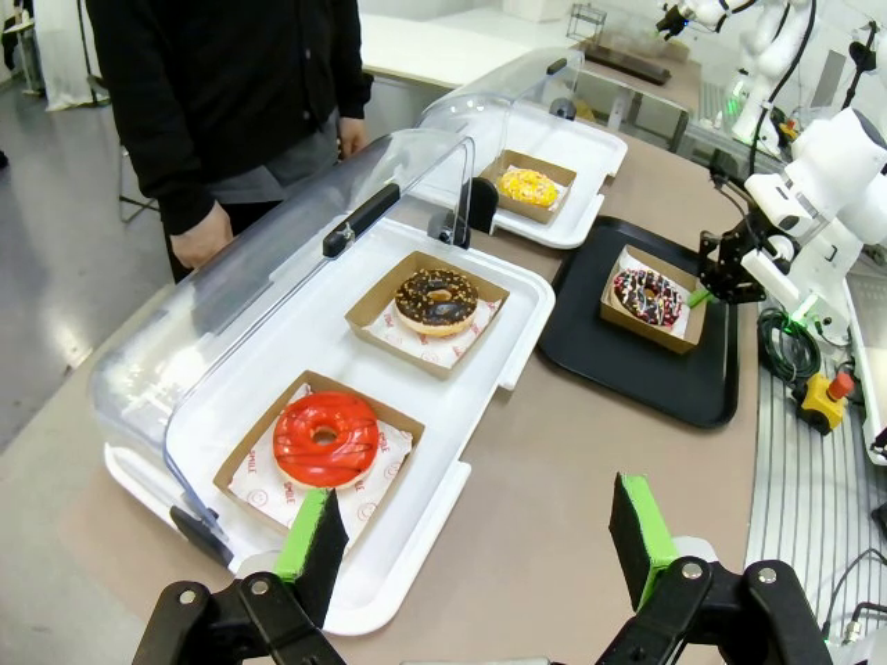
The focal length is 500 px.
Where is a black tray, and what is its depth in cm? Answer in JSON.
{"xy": [690, 387], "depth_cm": 55.0}
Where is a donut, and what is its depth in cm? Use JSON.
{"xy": [327, 430], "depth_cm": 42.7}
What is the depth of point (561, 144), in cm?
92.7
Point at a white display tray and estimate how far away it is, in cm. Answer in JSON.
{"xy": [306, 335], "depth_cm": 53.2}
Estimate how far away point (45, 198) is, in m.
2.049
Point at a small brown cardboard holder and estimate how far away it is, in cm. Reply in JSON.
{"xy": [614, 312], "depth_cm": 58.8}
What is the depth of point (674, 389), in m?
0.545
